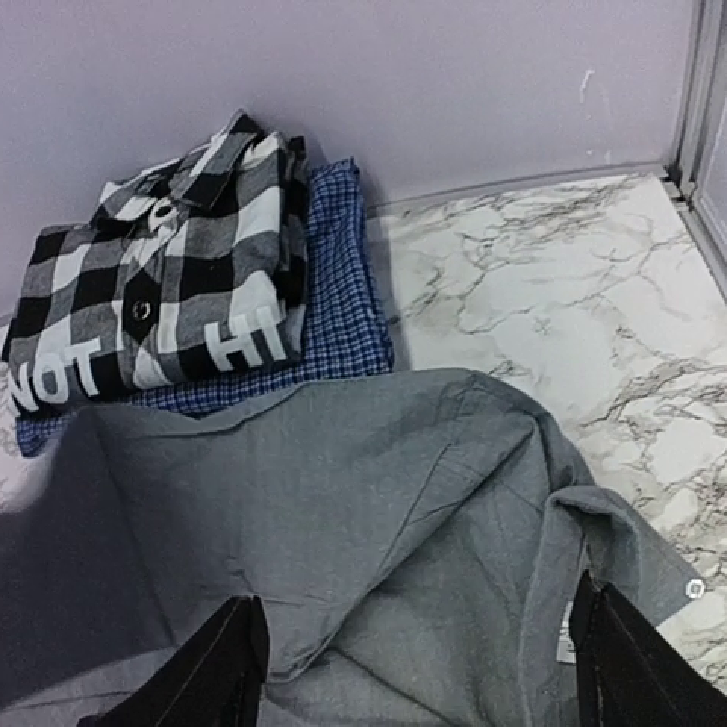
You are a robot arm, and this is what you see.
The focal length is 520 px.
<question>If the image is split into two equal columns numbered 0 and 1 from the left, which holds the collar @ (191, 180), column 1 or column 0?</question>
<answer>column 0</answer>
<question>With col = int(2 * x / width), which index would the collar @ (191, 180) get, column 1 or column 0?</question>
<answer>column 0</answer>
<question>If you cut the photo in half but wanted to keep the black-and-white plaid shirt @ (177, 287), which half would you throw away, left or right?</question>
<answer>right</answer>
